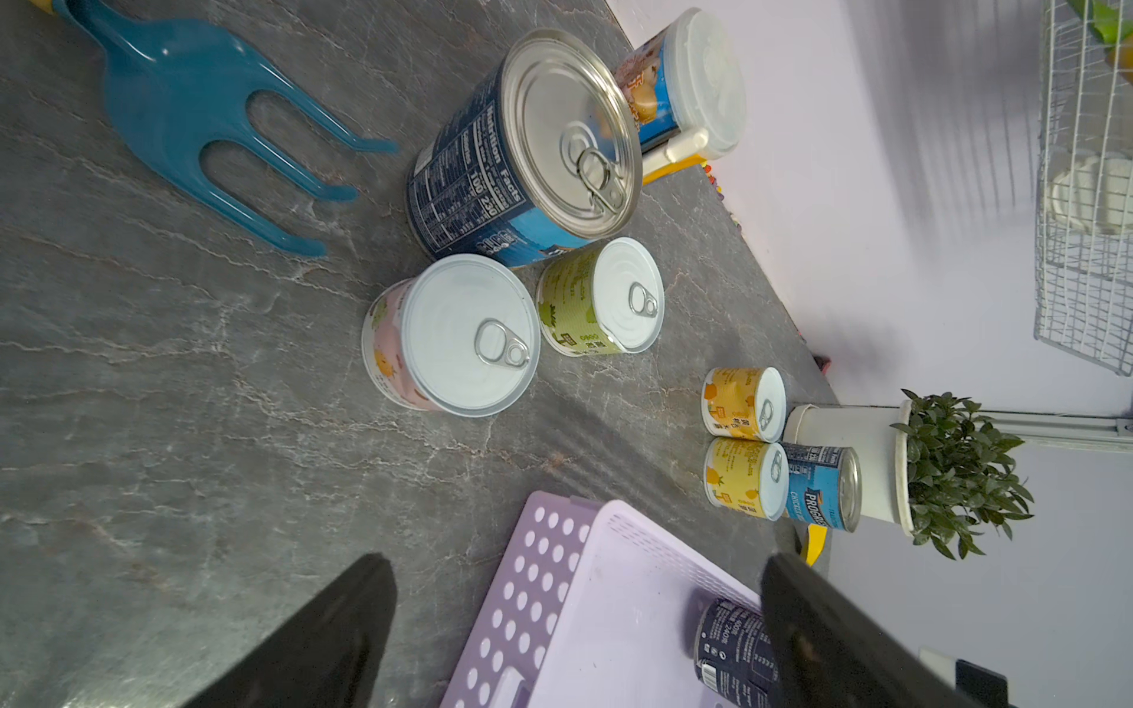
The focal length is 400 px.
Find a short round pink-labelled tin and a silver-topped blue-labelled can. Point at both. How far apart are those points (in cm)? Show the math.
Short round pink-labelled tin: at (450, 330), depth ≈ 18.7 cm
Silver-topped blue-labelled can: at (525, 180), depth ≈ 16.0 cm
Difference in the image plane ≈ 6.7 cm
Depth difference = 18.7 - 16.0 = 2.7 cm
Distance = √(difference in the image plane² + depth difference²) = √(6.7² + 2.7²) = 7.2 cm
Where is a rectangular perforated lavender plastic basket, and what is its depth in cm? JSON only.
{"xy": [599, 593], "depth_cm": 32.6}
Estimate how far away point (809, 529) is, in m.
0.593
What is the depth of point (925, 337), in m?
0.616
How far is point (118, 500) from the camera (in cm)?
15.7
